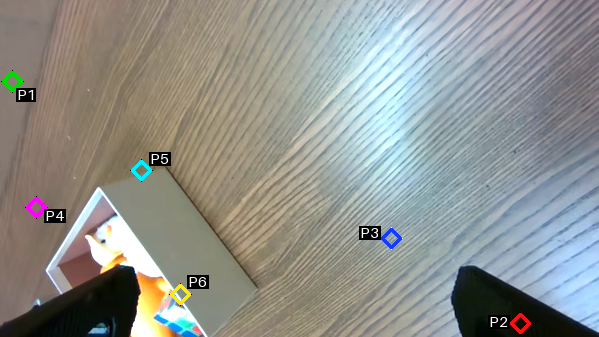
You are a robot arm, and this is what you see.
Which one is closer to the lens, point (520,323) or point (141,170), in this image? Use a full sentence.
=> Of point (520,323) and point (141,170), the camera is closer to point (520,323).
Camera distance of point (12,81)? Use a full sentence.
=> In this image, the depth of point (12,81) is roughly 47.4 cm.
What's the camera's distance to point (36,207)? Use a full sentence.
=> The distance between the lens and point (36,207) is 57.5 cm.
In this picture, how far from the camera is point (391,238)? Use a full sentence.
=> Point (391,238) lies at roughly 31.3 cm from the camera.
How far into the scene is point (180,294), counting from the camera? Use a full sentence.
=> Judging by eye, point (180,294) is 32.2 cm from the camera.
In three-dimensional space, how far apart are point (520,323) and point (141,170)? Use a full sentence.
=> The 3D distance between point (520,323) and point (141,170) comes to 44.7 cm.
